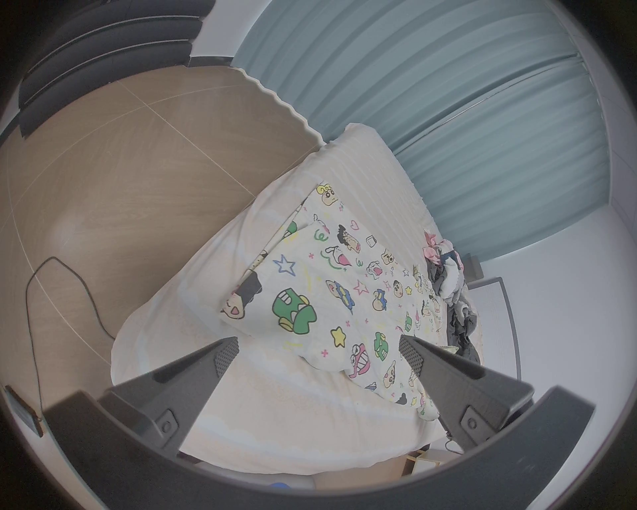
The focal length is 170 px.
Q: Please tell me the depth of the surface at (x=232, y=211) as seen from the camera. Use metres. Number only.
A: 0.628
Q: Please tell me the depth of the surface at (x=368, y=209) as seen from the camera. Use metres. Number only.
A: 0.430
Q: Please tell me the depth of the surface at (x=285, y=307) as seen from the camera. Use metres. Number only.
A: 0.166
